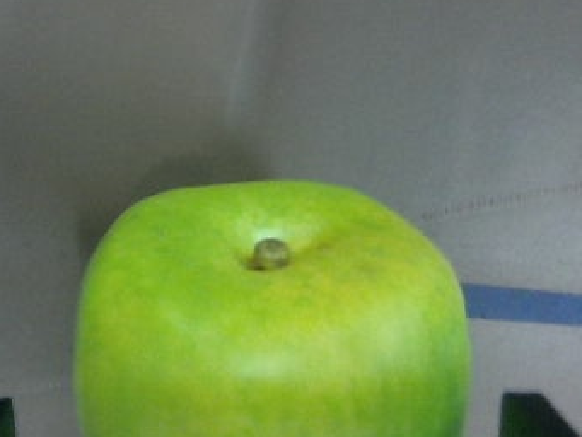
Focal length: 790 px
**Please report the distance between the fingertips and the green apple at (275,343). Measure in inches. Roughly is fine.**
1 inch

